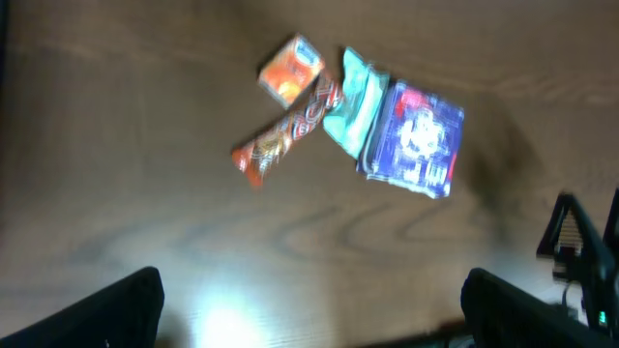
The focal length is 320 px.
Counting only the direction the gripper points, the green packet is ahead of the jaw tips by 328 millimeters.
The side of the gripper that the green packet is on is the right.
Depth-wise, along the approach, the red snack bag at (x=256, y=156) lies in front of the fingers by 285 millimeters.
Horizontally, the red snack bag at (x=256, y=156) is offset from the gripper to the left.
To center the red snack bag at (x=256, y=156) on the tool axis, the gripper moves 68 millimeters left and 77 millimeters down.
